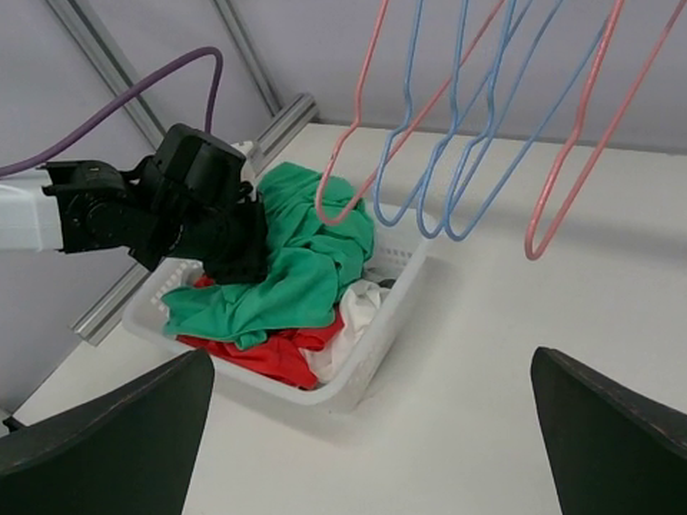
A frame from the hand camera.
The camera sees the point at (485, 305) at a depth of 25.7 inches.
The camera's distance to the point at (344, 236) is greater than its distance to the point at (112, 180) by 5.9 inches.
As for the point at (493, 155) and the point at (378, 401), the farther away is the point at (493, 155).
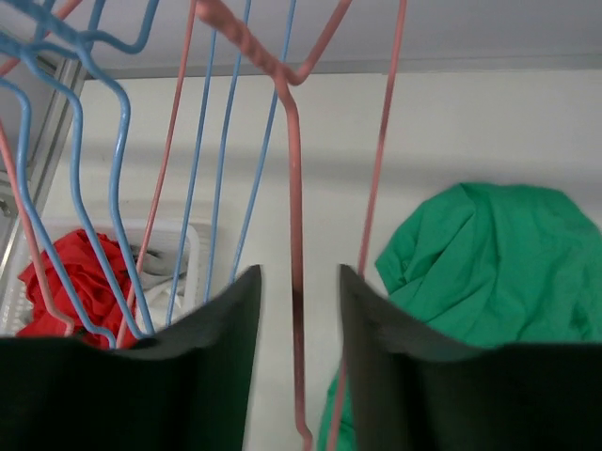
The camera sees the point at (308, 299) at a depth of 20.9 inches.
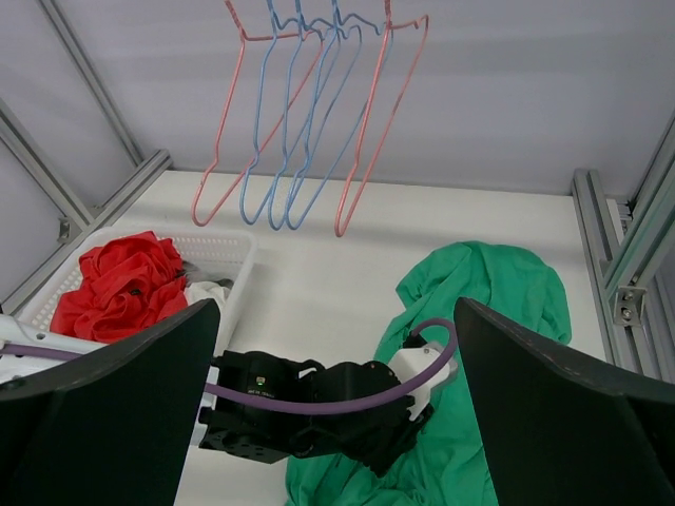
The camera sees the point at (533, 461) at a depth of 3.6 inches.
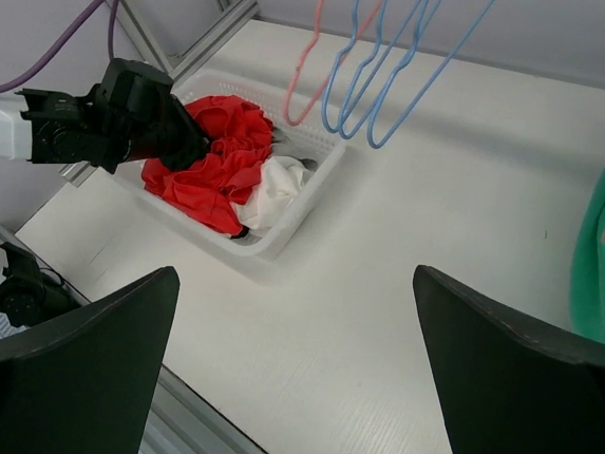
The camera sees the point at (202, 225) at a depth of 22.3 inches.
